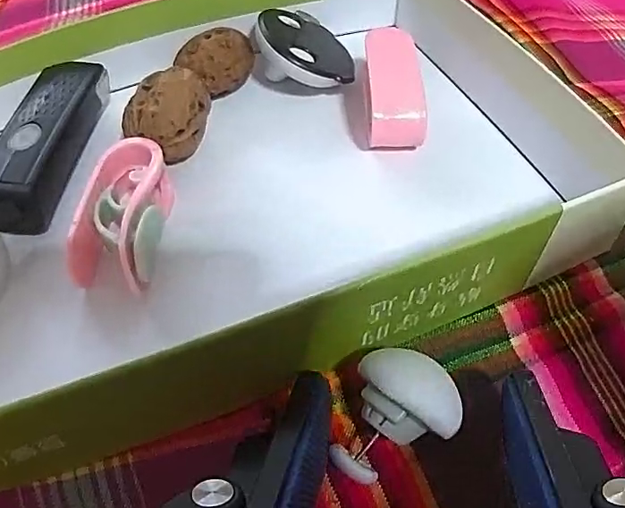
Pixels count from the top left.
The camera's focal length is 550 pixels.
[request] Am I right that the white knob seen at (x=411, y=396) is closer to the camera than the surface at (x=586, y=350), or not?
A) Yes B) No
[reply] A) Yes
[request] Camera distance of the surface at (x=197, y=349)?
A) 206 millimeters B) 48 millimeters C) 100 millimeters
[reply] C) 100 millimeters
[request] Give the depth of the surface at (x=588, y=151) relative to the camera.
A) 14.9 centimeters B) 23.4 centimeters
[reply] A) 14.9 centimeters
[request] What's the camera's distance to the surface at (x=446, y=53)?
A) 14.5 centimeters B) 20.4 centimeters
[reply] B) 20.4 centimeters
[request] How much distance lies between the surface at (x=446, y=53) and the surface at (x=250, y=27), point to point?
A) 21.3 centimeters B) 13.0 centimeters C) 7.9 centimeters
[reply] C) 7.9 centimeters
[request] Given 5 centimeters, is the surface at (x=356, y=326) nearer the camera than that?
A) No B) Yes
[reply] A) No
